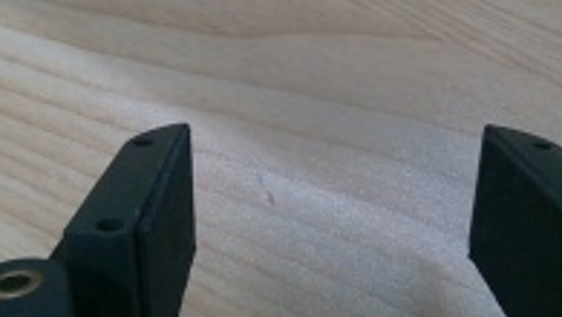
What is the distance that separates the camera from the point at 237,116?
142mm

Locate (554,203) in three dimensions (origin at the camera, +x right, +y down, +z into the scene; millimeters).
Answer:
(35, 6, 80)

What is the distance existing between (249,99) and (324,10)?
1.19 inches

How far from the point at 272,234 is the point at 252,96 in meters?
0.034

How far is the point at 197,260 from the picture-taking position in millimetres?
128

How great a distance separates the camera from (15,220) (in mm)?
134

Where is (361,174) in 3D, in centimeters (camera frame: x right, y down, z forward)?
(1.7, 0.3, 13.4)

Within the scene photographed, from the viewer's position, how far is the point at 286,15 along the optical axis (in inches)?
6.02

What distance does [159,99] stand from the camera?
145mm

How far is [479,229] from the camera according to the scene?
0.370ft

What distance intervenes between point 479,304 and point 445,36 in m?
0.063

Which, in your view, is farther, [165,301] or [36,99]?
[36,99]

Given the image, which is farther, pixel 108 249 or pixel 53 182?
pixel 53 182

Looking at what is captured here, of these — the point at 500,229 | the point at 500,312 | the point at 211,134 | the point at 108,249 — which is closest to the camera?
the point at 108,249

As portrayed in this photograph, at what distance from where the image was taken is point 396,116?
13.9 centimetres

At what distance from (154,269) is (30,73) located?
93 mm

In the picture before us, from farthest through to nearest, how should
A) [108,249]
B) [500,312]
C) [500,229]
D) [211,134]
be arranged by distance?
[211,134], [500,312], [500,229], [108,249]

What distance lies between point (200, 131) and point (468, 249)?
63 mm

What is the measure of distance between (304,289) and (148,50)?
69 mm

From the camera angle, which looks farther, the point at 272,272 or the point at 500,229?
the point at 272,272

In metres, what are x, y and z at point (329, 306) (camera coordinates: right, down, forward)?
(0.010, 0.029, 0.122)

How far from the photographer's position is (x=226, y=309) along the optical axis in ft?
0.404

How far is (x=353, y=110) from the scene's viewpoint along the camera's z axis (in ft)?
0.460
